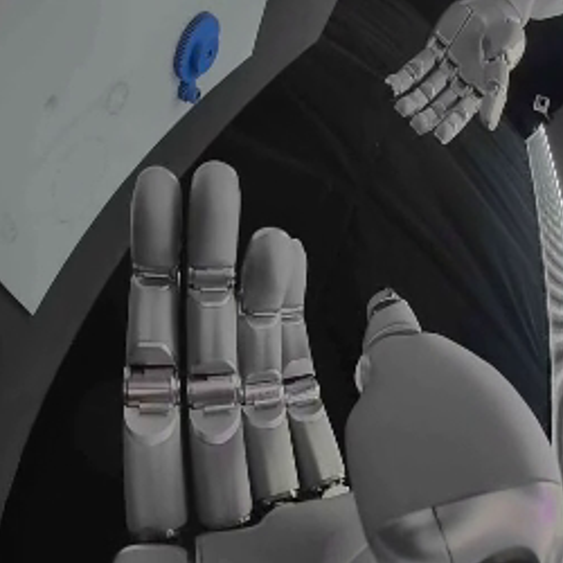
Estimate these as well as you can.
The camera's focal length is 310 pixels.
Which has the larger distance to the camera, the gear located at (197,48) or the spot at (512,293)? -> the spot at (512,293)
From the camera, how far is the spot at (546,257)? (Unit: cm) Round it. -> around 160 cm
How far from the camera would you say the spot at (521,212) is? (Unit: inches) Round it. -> around 64 in
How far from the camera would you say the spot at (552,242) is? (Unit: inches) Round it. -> around 64 in
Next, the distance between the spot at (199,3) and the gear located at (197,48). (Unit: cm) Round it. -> around 4 cm
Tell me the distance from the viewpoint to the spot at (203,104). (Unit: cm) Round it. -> around 39 cm
